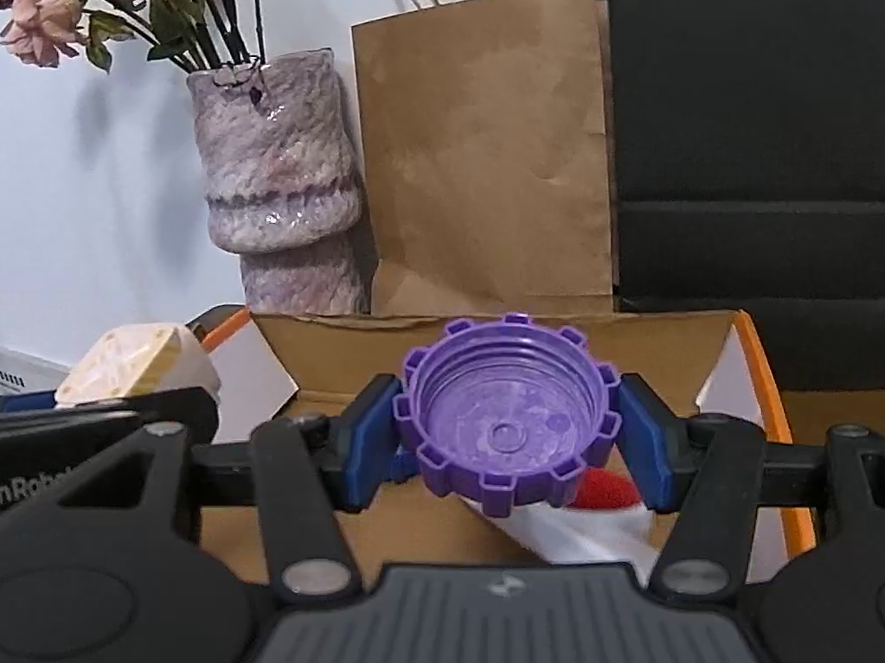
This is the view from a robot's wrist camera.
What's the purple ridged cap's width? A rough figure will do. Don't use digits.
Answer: Five centimetres
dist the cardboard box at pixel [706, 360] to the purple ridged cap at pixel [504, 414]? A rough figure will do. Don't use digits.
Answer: Twenty-six centimetres
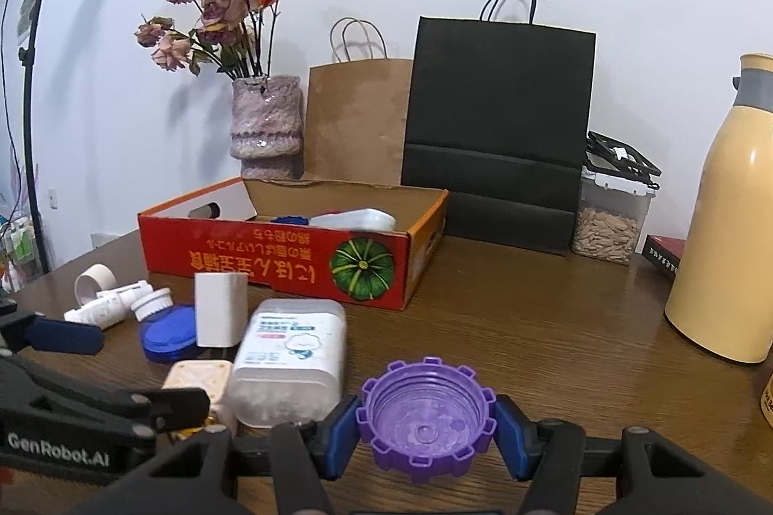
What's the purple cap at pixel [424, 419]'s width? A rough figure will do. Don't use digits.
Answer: Five centimetres
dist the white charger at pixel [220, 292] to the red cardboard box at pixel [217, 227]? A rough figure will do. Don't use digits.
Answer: Thirteen centimetres
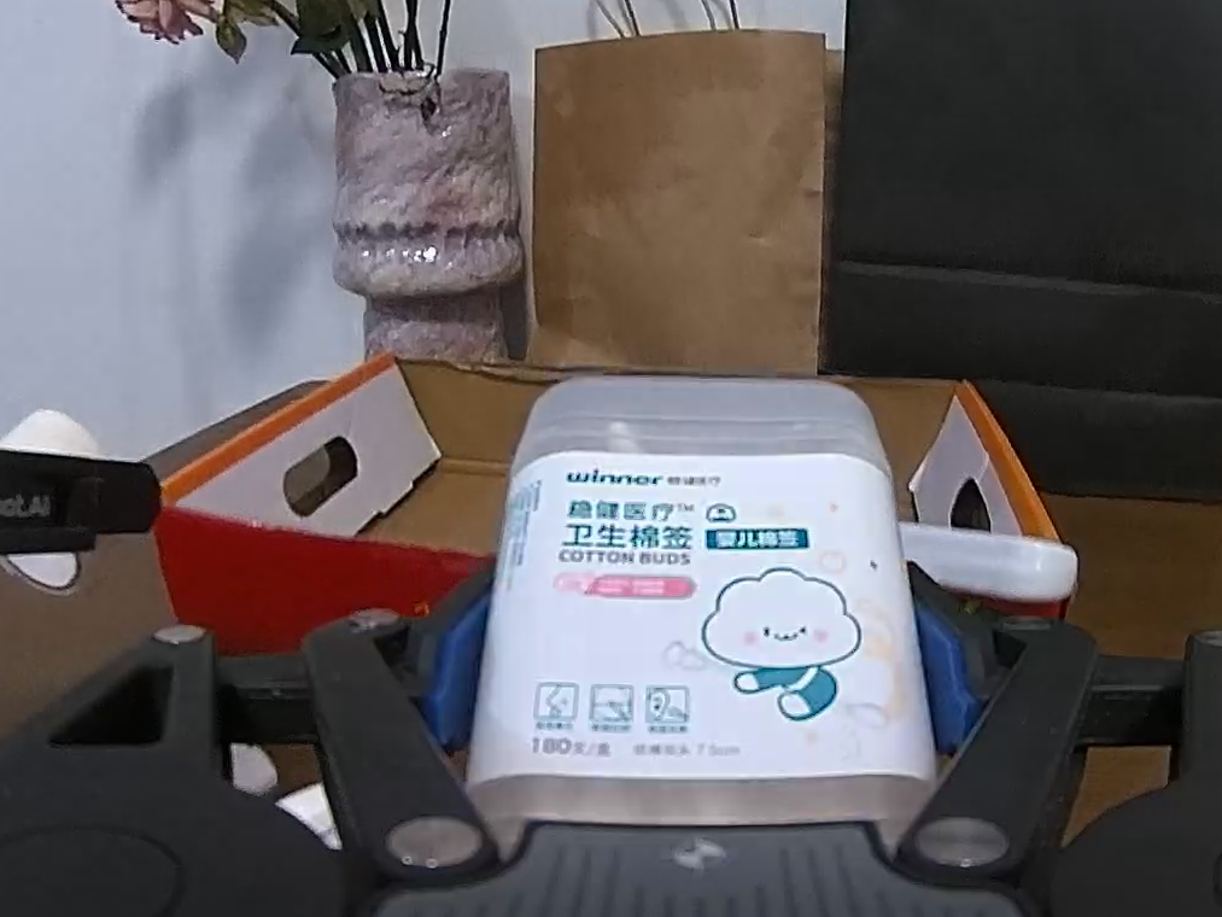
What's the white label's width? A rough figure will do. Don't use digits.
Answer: Five centimetres
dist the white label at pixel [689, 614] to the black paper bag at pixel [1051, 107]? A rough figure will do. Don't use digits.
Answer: Forty-four centimetres
